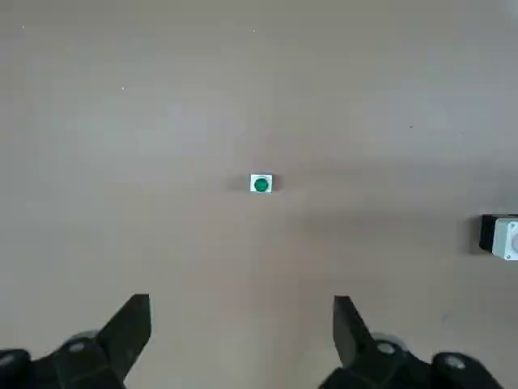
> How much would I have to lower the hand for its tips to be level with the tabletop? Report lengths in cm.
I'd estimate 44.9 cm.
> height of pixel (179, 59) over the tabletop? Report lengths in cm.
It's 0.0 cm up.
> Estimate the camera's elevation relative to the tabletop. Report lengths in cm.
It's 59.5 cm up.
